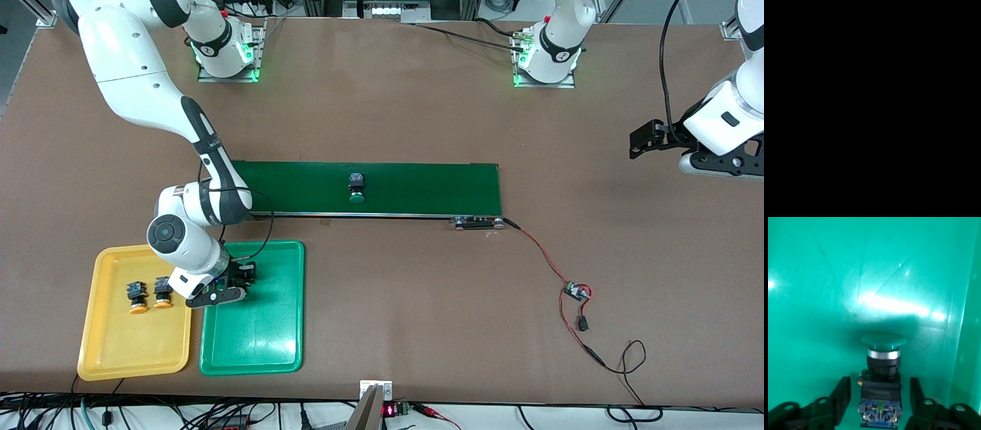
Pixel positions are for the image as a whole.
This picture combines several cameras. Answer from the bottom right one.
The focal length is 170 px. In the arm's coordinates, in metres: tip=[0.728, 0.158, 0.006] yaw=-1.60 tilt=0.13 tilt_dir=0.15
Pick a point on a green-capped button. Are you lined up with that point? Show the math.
Green-capped button: pixel (882, 350)
Spot straight below the gripper: (881, 386)
Error right in the image ~ 0.004 m
Error up in the image ~ 0.038 m
Image right, in the arm's axes = (cos(yaw), sin(yaw)) = (cos(-1.60), sin(-1.60)) = (-0.029, -1.000)
Image up, in the arm's axes = (-sin(yaw), cos(yaw)) = (1.000, -0.029)
Move = error right * image right + error up * image up = 0.004 * (-0.029, -1.000) + 0.038 * (1.000, -0.029) = (0.038, -0.005) m
New position = tip + move = (0.728, 0.158) + (0.038, -0.005) = (0.766, 0.153) m
Distance to move = sqrt(0.038**2 + (-0.005)**2) = 0.038 m
Lined up (within 0.02 m)? 0.038 >= 0.02, so no
